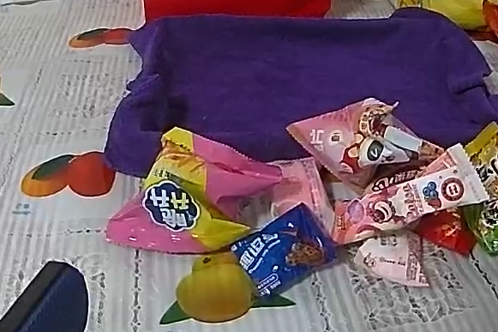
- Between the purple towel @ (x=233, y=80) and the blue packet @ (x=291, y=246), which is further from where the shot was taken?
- The purple towel.
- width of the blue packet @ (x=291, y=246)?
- ~6.0 cm.
